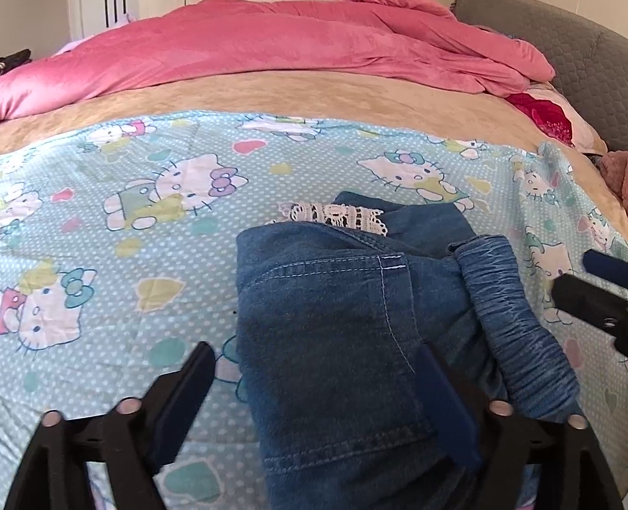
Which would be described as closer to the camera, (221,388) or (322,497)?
(322,497)

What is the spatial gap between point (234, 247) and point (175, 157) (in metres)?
0.15

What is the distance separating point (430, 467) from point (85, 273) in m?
0.24

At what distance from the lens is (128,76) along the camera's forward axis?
0.44 metres

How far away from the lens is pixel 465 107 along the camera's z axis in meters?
0.56

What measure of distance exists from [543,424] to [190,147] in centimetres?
34.2

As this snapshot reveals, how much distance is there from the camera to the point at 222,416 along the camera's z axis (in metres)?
0.13

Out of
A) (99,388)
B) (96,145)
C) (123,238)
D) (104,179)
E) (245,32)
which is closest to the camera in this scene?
(99,388)

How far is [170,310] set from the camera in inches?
6.58

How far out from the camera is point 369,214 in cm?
19.5

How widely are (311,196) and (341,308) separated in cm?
13.5

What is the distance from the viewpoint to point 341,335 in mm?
127

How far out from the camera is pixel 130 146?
0.950ft

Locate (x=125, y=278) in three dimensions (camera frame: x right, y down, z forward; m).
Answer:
(-0.131, 0.015, 0.177)

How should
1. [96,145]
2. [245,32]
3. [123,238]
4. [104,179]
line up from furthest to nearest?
1. [245,32]
2. [96,145]
3. [104,179]
4. [123,238]

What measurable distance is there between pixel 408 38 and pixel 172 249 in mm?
873

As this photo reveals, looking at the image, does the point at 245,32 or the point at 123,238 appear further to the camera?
the point at 245,32

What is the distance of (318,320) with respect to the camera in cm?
13.1

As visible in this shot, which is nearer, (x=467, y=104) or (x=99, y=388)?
(x=99, y=388)

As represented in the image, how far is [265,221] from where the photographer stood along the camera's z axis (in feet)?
0.73

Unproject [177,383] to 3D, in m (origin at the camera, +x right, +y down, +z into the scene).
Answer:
(-0.040, 0.037, 0.074)

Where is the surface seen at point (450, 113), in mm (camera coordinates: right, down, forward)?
(264, -280, 495)

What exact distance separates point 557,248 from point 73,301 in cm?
45.1
